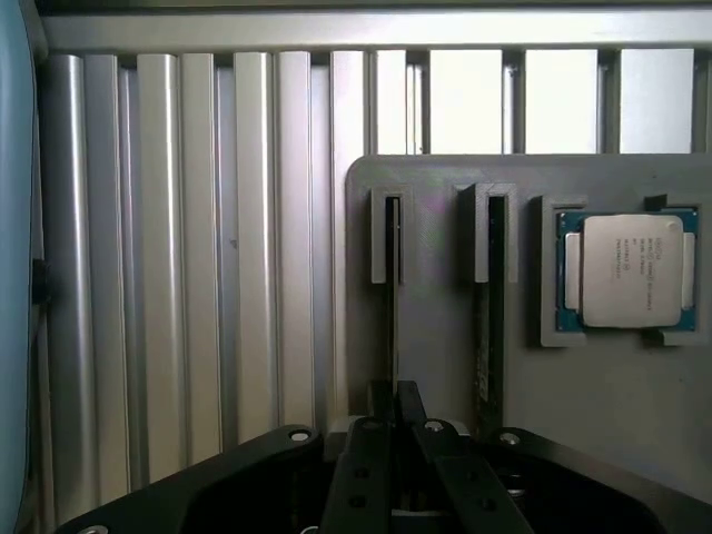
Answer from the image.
> dist the grey holder at [436, 334] to the silver processor chip at [629, 270]? Use centimetres. Number only.
7.6
> Tell me if the ram at [395, 292] is nearer to the camera than 26 cm. Return a boolean.
true
> How far off is the grey holder at [436, 334] from whoever took this picture? Use centimetres. Number only.
18.0
> How far would I have to move to get from the ram at [395, 292] to point [530, 397] in a straight line? Use centimetres. Number only.
7.4
> So is the silver processor chip at [629, 270] further from the camera than 40 cm, would you say? Return a boolean.
false
> Compute the norm of the vector from point [343, 472] to point [161, 213]. Use centimetres. Number only.
14.3
> depth from camera for point [237, 158]
Use centimetres. Number only.
18.5
